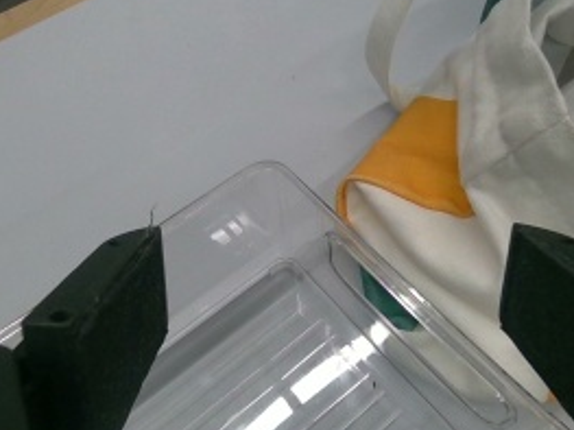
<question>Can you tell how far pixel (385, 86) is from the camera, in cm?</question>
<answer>27.1 cm</answer>
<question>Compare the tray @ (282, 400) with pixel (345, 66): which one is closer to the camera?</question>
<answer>The tray @ (282, 400)</answer>
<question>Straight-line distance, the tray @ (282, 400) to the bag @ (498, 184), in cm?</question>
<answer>12.6 cm</answer>
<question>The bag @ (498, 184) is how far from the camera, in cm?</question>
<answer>17.7 cm</answer>
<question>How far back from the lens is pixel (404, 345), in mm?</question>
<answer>206 mm</answer>
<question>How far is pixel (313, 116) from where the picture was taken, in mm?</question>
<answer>299 mm</answer>
